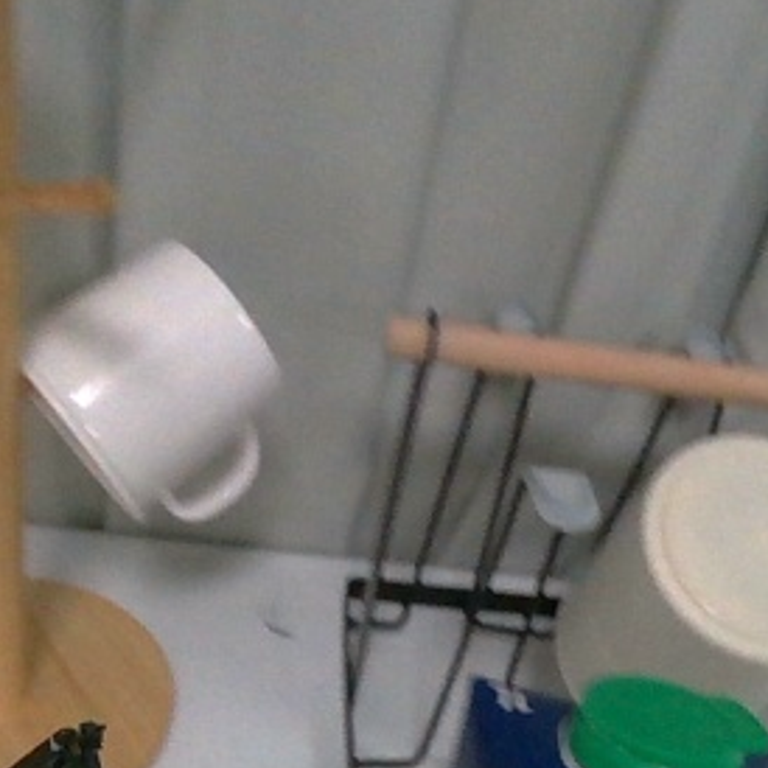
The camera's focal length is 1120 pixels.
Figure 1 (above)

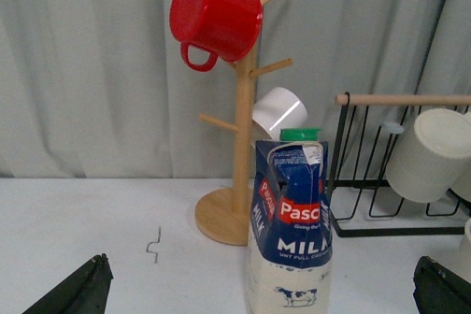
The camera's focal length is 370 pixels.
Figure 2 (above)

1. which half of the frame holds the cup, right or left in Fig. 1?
Left
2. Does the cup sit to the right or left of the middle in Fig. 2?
Right
